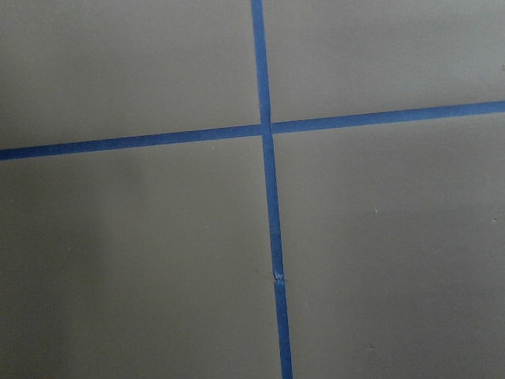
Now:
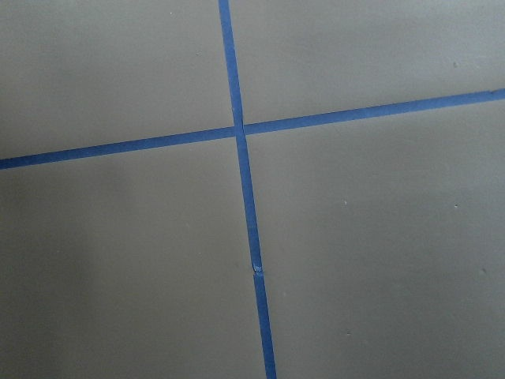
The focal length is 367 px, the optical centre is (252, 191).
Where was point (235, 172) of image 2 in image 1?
[259, 173]
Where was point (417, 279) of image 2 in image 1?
[447, 296]
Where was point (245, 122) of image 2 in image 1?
[273, 120]
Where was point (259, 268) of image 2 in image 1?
[281, 275]
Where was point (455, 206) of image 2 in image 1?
[494, 220]
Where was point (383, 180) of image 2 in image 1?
[417, 189]
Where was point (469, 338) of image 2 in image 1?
[498, 359]
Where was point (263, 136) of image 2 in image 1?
[292, 136]
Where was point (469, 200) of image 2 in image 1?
out of view
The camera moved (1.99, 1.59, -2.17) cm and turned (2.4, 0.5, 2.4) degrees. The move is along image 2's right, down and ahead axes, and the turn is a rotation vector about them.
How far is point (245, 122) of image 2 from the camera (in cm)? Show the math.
Match in image 1: (273, 120)
Lens distortion: small
Without the rotation = (273, 120) rotated by (-2.4, -0.5, -2.4) degrees = (267, 135)
Shift in x = 267 - 245 = 22 px
Pixels from centre = 267 - 252 = 15 px
Depth = (focal length * move right - pixels from centre * move ahead) / shift = (367 * 1.99 - 15 * (-2.17)) / 22 = (730.33 - (-32.55)) / 22 = 762.88 / 22 = 34.7 cm
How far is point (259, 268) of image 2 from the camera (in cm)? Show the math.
Match in image 1: (281, 275)
Lens distortion: small
Without the rotation = (281, 275) rotated by (-2.4, -0.5, -2.4) degrees = (282, 290)
Shift in x = 282 - 259 = 23 px
Pixels from centre = 282 - 252 = 30 px
Depth = (focal length * move right - pixels from centre * move ahead) / shift = (367 * 1.99 - 30 * (-2.17)) / 23 = (730.33 - (-65.1)) / 23 = 795.43 / 23 = 34.6 cm
